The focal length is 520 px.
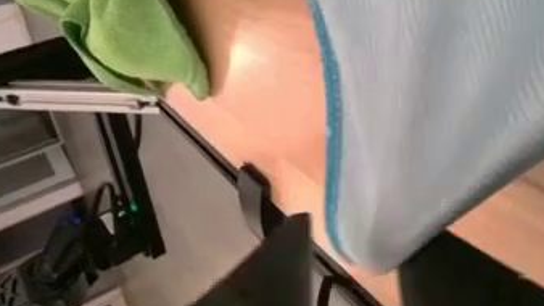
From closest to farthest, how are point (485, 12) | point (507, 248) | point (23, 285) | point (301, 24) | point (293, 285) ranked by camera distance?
point (293, 285), point (485, 12), point (507, 248), point (301, 24), point (23, 285)

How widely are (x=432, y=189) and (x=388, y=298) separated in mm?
153

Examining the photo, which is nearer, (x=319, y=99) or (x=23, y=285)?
(x=319, y=99)

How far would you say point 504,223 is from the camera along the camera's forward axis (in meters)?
0.160

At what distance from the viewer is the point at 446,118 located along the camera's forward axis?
0.102m

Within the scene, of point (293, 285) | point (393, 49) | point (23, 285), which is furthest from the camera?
point (23, 285)

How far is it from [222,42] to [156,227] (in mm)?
408

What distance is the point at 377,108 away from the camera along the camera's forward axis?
0.394ft

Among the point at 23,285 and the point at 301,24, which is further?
the point at 23,285

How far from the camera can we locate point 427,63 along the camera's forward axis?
108 mm

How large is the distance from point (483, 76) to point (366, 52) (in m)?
0.036

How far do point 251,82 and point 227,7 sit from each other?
4.0cm

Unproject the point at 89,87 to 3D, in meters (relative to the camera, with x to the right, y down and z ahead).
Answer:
(-0.154, -0.055, 0.450)

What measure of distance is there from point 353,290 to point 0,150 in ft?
17.766

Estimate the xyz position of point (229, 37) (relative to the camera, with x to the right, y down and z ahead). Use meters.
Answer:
(-0.022, -0.060, 0.274)

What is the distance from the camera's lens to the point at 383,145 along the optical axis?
0.379ft

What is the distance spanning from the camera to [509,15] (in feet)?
0.305

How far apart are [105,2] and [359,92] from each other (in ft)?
0.705

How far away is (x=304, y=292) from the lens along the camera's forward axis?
0.083 metres

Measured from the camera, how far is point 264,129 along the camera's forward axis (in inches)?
11.09

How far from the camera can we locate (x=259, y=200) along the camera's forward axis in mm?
310

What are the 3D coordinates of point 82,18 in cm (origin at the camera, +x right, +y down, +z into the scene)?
(-11.5, -8.3, 32.5)

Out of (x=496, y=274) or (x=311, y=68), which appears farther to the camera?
(x=311, y=68)
